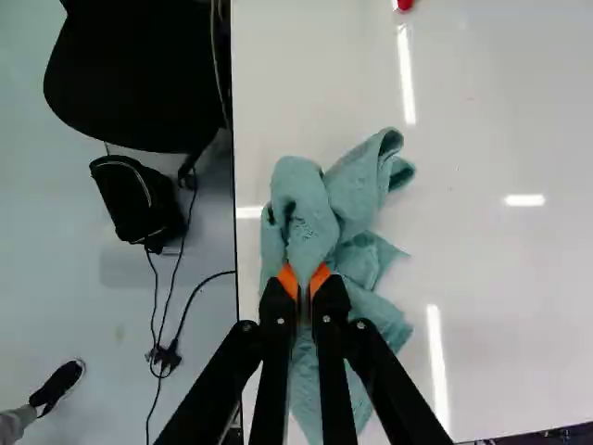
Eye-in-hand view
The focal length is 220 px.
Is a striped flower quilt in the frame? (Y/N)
N
How far away does the point at (x=94, y=103) sit from the point where this was shot?
0.496 m
Which one is deeper in the image, the point at (x=96, y=362) or the point at (x=329, y=159)?
The point at (x=96, y=362)
Point to the towel, then give the depth in metres.
(x=307, y=218), 0.141 m
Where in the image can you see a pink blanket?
Pink blanket not visible
